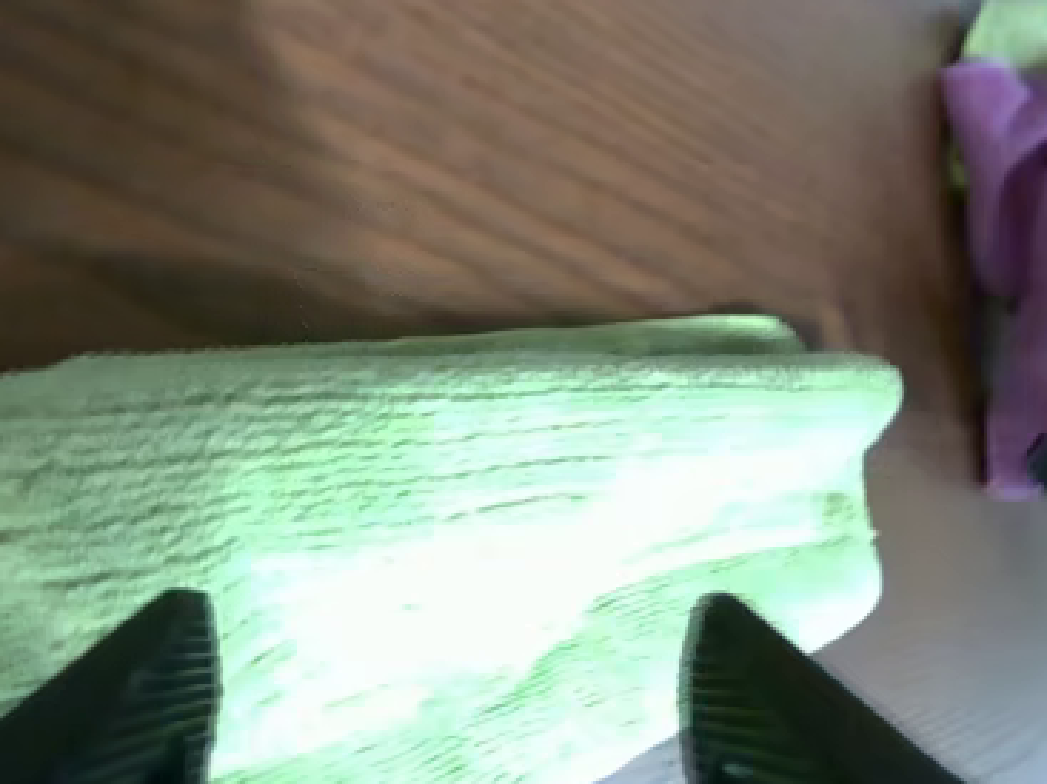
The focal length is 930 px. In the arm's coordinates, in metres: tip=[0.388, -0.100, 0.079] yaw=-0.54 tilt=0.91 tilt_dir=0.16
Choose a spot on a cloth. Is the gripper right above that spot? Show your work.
Cloth: pixel (455, 508)
Spot straight below the gripper: (120, 543)
Error right in the picture ≈ 0.071 m
Error up in the picture ≈ 0.000 m
Picture right, in the arm's axes = (cos(yaw), sin(yaw)) = (cos(-0.54), sin(-0.54)) = (0.858, -0.514)
Picture up, in the arm's axes = (-sin(yaw), cos(yaw)) = (0.514, 0.858)
Move = error right · picture right + error up · picture up = 0.071 · (0.858, -0.514) + 0.000 · (0.514, 0.858) = (0.061, -0.036) m
Goal = tip + move = (0.388, -0.100) + (0.061, -0.036) = (0.449, -0.136) m
Length of the move = √(0.061² + (-0.036)²) = 0.071 m
Lined up (within 0.02 m)? 0.071 ≥ 0.02, so no
